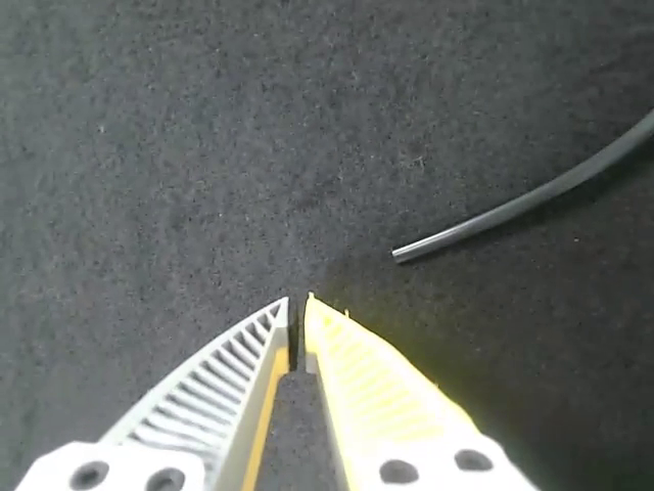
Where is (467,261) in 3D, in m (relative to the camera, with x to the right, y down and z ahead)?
(0.043, 0.006, 0.132)

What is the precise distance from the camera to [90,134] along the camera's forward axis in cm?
16.4

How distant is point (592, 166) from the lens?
0.416 ft

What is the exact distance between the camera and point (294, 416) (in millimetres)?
140

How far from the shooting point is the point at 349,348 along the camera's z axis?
10.6 centimetres

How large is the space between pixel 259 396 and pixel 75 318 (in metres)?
0.096

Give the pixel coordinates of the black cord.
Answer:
(531, 199)

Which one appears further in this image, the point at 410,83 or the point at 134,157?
the point at 134,157

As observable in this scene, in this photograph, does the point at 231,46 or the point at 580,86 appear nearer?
the point at 580,86

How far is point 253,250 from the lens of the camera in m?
0.147

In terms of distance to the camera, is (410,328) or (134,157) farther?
(134,157)

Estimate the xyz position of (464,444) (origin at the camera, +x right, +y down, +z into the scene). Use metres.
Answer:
(0.024, 0.033, 0.075)

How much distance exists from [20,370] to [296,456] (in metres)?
0.104

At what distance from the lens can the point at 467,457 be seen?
75mm

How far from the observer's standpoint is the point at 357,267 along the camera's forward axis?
13.9 centimetres

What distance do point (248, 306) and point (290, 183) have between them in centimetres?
4.1

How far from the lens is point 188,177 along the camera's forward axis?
0.506 feet

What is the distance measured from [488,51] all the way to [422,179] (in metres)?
0.041
